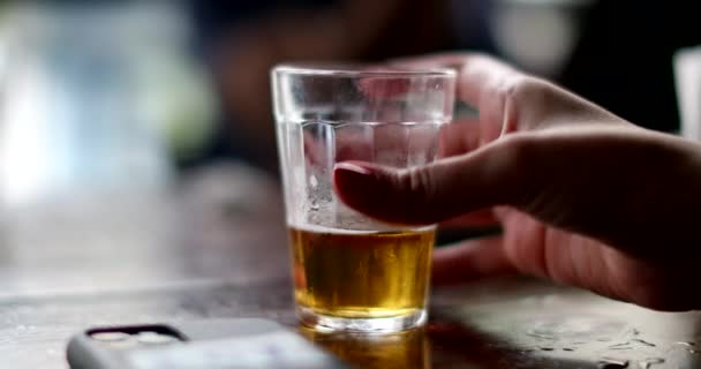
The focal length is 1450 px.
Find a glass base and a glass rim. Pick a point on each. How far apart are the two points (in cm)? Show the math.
Glass base: pixel (361, 322), depth ~ 50.7 cm
Glass rim: pixel (362, 69), depth ~ 55.0 cm
Offset across the image ~ 9.1 cm
Depth offset = 55.0 - 50.7 = 4.3 cm
Distance = sqrt(offset across the image**2 + depth offset**2) = sqrt(9.1**2 + 4.3**2) = 10.1 cm
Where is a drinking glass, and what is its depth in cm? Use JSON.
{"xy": [321, 221], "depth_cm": 50.3}
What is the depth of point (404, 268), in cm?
50.8
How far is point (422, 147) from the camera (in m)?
0.51
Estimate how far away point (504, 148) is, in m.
0.46
